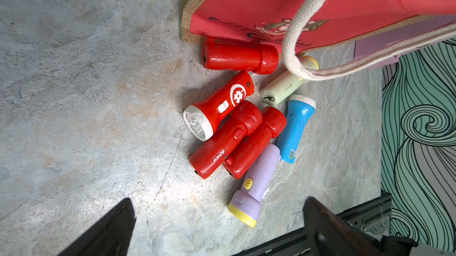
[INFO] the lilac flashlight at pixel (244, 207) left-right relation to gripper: right
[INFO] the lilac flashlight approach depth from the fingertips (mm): 100
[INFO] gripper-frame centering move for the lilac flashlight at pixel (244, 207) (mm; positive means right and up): [39, -151]
